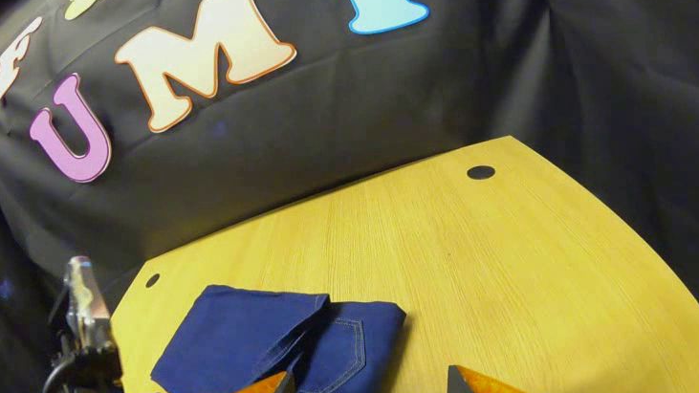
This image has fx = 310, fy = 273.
**please estimate depth for point (612, 264)
In cm, please.**
27.1 cm

**Which has more distance from the camera: point (312, 316) or point (384, 220)?**
Point (384, 220)

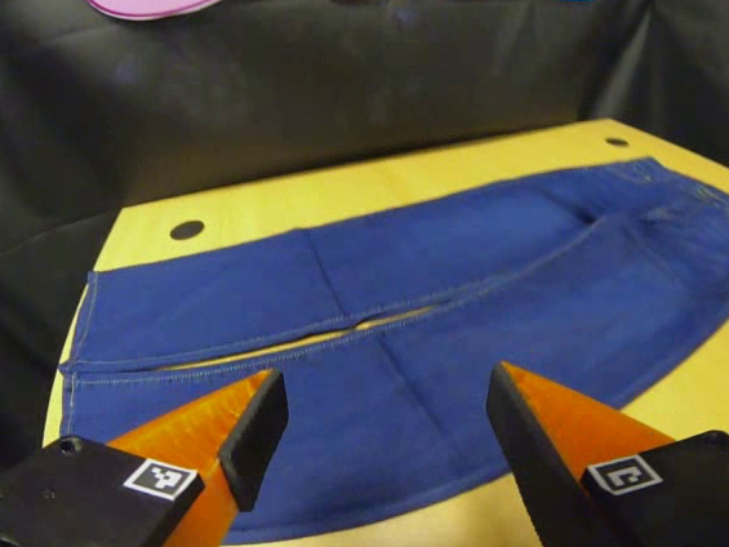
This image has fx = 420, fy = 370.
**please estimate depth for point (443, 139)
In cm, please.**
69.5 cm

**Which has more distance from the camera: point (139, 463) or point (408, 154)?**
Point (408, 154)

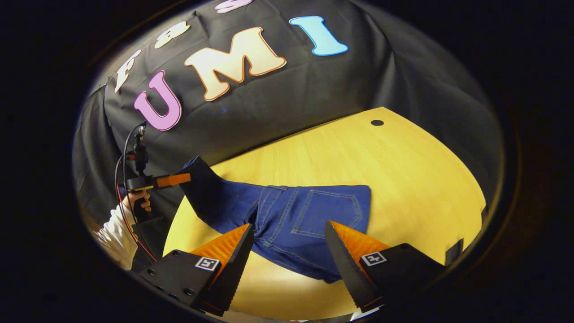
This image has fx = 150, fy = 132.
**please estimate depth for point (176, 163)
In cm, please.**
65.4 cm

**Which has more distance from the camera: point (387, 94) or point (318, 230)?**
Point (387, 94)

